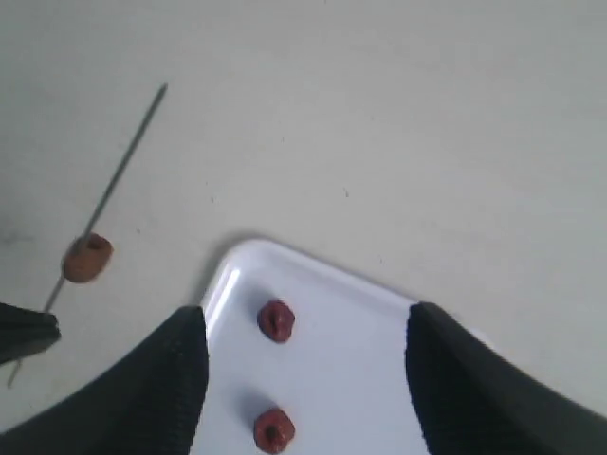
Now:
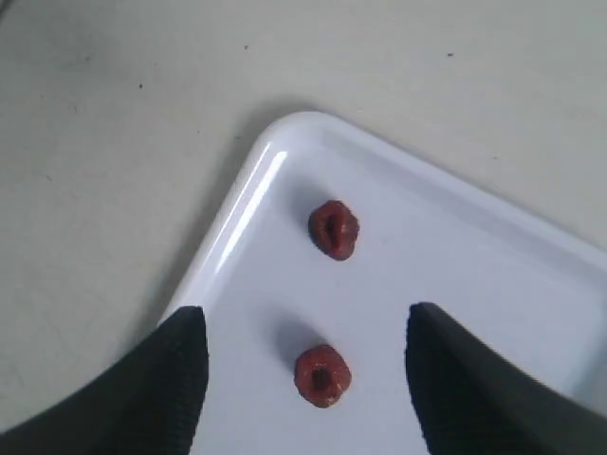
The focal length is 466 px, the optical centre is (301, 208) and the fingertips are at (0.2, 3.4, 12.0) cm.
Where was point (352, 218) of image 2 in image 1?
[287, 311]
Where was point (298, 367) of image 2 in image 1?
[256, 426]
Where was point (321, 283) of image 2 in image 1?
[270, 362]
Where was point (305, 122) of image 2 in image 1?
[254, 247]
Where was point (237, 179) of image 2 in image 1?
[207, 290]
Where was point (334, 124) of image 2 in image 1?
[273, 246]
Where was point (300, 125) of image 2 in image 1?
[250, 249]
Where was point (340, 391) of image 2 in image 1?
[285, 442]
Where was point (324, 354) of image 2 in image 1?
[274, 415]
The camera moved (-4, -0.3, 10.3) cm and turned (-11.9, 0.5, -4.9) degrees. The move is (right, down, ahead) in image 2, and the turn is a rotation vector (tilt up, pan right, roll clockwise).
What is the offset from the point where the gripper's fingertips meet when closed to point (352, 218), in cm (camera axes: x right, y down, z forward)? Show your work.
In image 1: (287, 311)
Lens distortion: small
Without the rotation = (287, 311) rotated by (11.9, -0.5, 4.9) degrees = (279, 211)
Disparity in x = 279 − 352 = -73 px
Pixels from centre = 279 − 301 = -22 px
Depth = (focal length × move right − pixels from centre × move ahead) / disparity = (466 × (-4) − (-22) × 10.3) / (-73) = (-1864 − (-226.6)) / (-73) = -1637.4 / (-73) = 22.4 cm
Right of the camera = (x − centre x) × depth / focal length = (352 − 301) × 22.4 / 466 = 2.5 cm
Down from the camera = (y − centre y) × depth / focal length = (218 − 208) × 22.4 / 466 = 0.5 cm
Offset = (right, down, depth) − fingertips = (2.5, 0.5, 22.4) − (0.2, 3.4, 12.0) = (2.3, -2.9, 10.4) cm
Is that point where the fingertips would close? no
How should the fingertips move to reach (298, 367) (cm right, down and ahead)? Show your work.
In image 1: (256, 426)
Lens distortion: small
Without the rotation = (256, 426) rotated by (11.9, -0.5, 4.9) degrees = (242, 313)
Disparity in x = 242 − 298 = -56 px
Pixels from centre = 242 − 301 = -59 px
Depth = (focal length × move right − pixels from centre × move ahead) / disparity = (466 × (-4) − (-59) × 10.3) / (-56) = (-1864 − (-607.7)) / (-56) = -1256.3 / (-56) = 22.4 cm
Right of the camera = (x − centre x) × depth / focal length = (298 − 301) × 22.4 / 466 = -0.1 cm
Down from the camera = (y − centre y) × depth / focal length = (367 − 208) × 22.4 / 466 = 7.6 cm
Offset = (right, down, depth) − fingertips = (-0.1, 7.6, 22.4) − (0.2, 3.4, 12.0) = (-0.3, 4.2, 10.4) cm
Is that point where the fingertips would close? no
